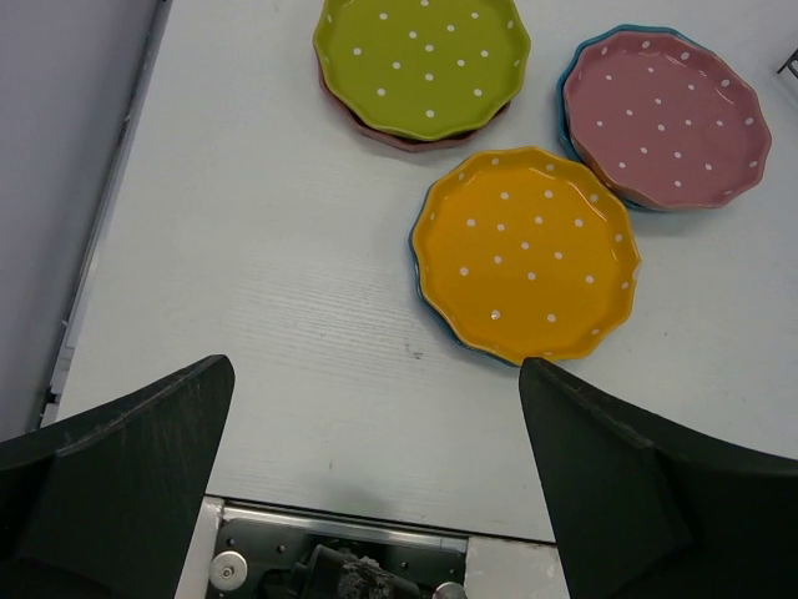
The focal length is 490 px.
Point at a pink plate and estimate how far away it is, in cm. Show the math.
Pixel: (666, 124)
Edge pixels: (570, 76), (763, 169)
Size in pixels = √((763 - 570)² + (169 - 76)²) = 214 px
Real size ≈ 18.9 cm
Distance from the camera = focal length × real size / size in pixels = 490 × 18.9 / 214 = 43.3 cm
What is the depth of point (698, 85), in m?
0.461
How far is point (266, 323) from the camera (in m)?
0.419
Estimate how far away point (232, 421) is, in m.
0.405
